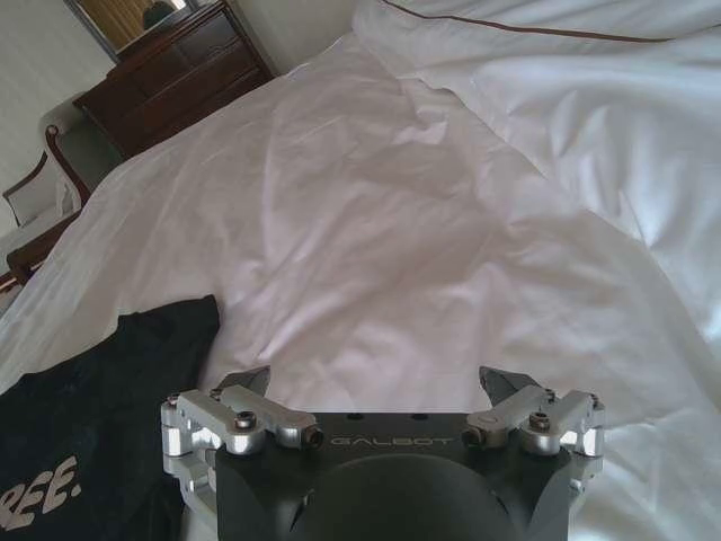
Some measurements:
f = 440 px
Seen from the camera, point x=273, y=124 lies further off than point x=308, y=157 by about 11 inches.
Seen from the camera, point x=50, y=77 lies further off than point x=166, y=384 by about 101 inches.
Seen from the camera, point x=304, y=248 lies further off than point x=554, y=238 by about 7 inches.
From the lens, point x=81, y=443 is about 19 inches away.
